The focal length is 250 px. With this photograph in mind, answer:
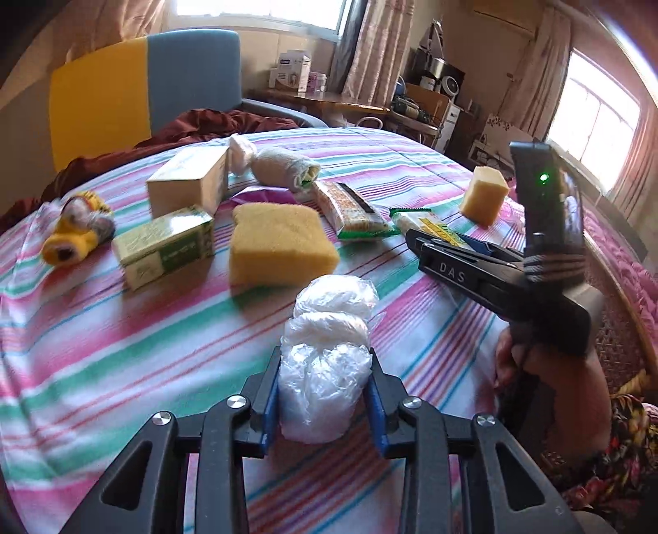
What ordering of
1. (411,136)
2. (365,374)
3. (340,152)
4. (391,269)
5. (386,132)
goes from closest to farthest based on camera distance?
(365,374) → (391,269) → (340,152) → (386,132) → (411,136)

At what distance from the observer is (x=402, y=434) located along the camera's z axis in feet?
0.214

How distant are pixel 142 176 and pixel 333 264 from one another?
0.300 metres

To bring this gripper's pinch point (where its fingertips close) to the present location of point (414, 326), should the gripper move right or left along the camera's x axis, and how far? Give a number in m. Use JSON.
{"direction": "right", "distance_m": 0.061}

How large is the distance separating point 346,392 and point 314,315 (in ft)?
0.112

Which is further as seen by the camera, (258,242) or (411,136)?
(411,136)

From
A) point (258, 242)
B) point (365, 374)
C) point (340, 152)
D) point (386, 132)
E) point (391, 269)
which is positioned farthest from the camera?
point (386, 132)

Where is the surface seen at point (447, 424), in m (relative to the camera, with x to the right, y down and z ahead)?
(0.040, 0.045, 0.067)

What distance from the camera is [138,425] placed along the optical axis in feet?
0.278

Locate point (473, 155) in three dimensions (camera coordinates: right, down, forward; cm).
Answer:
(154.0, -135.0, 201.0)

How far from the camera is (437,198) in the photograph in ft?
1.100

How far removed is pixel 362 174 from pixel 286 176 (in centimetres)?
14.7

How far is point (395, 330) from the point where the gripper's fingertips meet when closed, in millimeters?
53

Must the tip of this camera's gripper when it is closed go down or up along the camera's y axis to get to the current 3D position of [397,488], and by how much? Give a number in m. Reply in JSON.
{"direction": "down", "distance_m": 0.062}

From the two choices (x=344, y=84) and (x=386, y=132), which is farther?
(x=344, y=84)

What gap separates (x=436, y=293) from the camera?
18.6 centimetres

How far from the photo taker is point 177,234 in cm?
13.9

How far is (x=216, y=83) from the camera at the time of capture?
0.637 metres

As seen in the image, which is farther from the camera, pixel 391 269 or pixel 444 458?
pixel 391 269

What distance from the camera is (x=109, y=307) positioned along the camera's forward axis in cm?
12.4

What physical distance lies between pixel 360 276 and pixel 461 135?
277.8 centimetres

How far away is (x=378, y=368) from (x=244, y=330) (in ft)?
0.257

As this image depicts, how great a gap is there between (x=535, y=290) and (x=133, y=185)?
39.7 cm

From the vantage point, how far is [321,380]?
0.089m

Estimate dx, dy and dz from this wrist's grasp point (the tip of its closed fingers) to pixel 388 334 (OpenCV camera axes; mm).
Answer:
(41, -5, 22)

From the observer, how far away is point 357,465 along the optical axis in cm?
9.6

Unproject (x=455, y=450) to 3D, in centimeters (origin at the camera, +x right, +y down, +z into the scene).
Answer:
(4.2, 5.2, 6.0)
